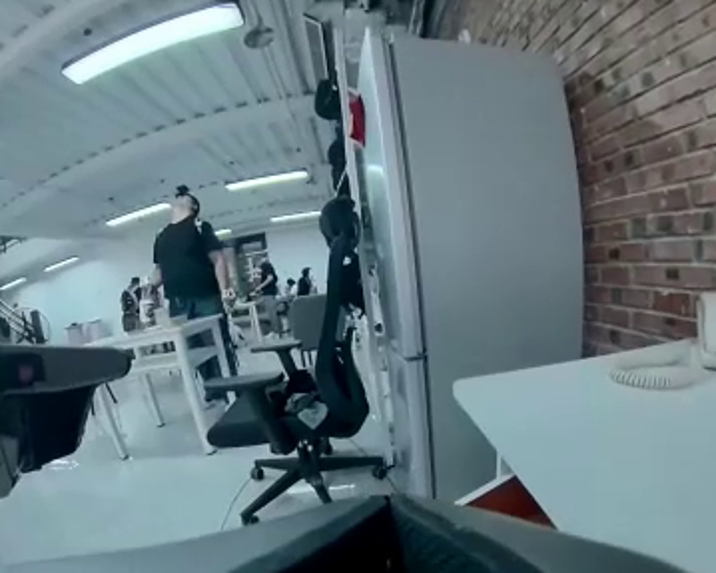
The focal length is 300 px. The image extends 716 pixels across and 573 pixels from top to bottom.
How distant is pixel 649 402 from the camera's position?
0.694 feet

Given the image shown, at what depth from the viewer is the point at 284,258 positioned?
4118mm

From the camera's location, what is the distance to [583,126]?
2.367 ft

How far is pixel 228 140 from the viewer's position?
3443mm

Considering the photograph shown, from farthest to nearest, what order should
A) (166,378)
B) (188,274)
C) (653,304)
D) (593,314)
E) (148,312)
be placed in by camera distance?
(166,378) > (188,274) > (148,312) > (593,314) > (653,304)

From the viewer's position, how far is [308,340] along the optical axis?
209.2cm

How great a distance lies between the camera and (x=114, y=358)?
0.692 ft

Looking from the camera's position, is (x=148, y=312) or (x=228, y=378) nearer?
(x=228, y=378)

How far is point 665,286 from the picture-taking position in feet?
1.634

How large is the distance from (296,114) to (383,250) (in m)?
2.953

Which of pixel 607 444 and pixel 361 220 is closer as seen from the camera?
pixel 607 444

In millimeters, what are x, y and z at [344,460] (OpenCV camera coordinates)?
(-72, 737, 1148)

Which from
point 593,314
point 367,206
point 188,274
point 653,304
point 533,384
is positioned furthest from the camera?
point 188,274

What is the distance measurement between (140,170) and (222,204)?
3.867ft

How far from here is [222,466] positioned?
54.30 inches

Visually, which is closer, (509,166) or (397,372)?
(509,166)

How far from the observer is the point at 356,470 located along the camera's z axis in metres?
1.218

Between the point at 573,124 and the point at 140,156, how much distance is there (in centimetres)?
395.3

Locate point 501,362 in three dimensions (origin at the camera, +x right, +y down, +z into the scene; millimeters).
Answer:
(371, 186, 703)

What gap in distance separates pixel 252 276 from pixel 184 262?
2.097 meters

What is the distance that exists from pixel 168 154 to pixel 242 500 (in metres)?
3.882

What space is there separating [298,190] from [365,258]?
327.3cm

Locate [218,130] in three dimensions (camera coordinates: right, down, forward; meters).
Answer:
(-1.469, -1.678, 3.023)
